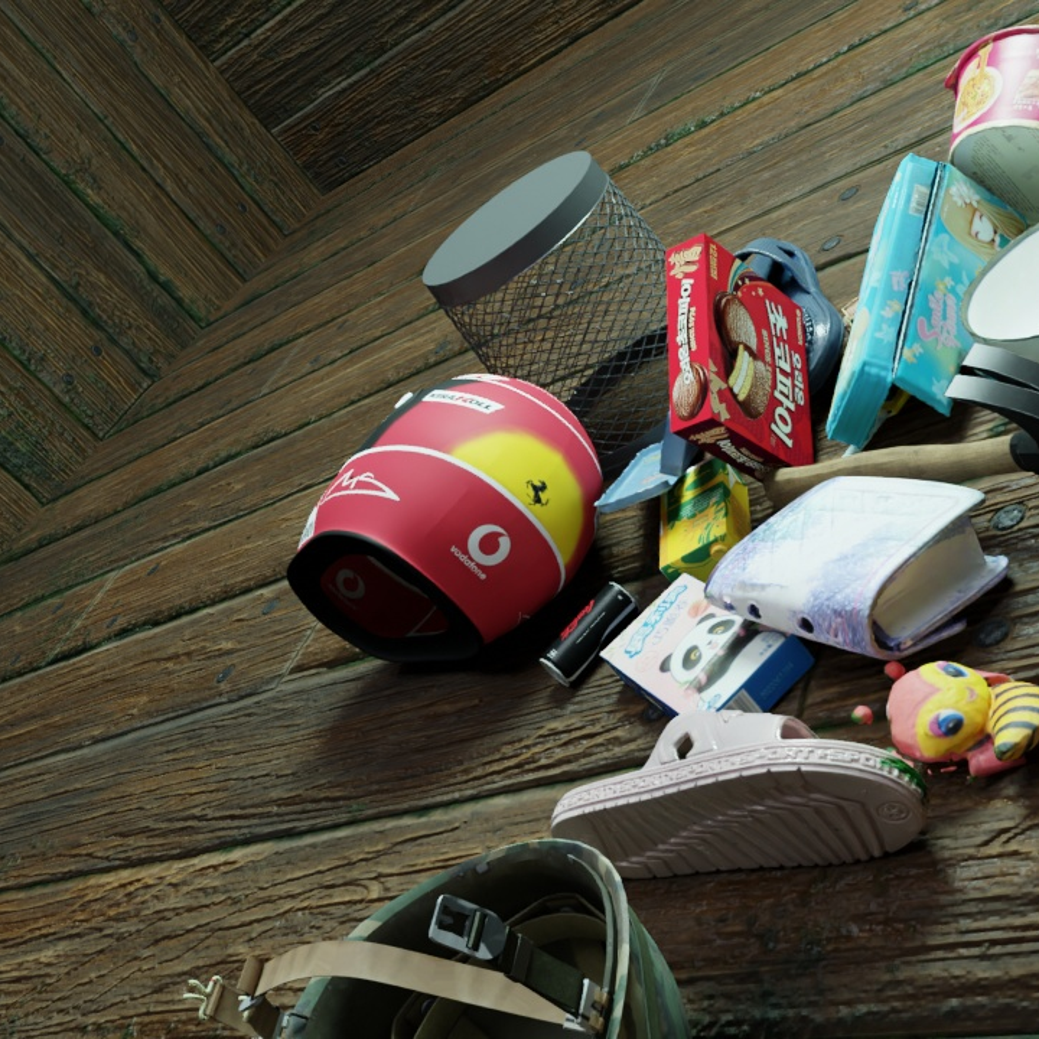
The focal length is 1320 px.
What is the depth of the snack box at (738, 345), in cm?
99.9
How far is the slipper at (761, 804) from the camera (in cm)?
73.4
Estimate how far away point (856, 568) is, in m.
0.785
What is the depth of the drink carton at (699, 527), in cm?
100.8
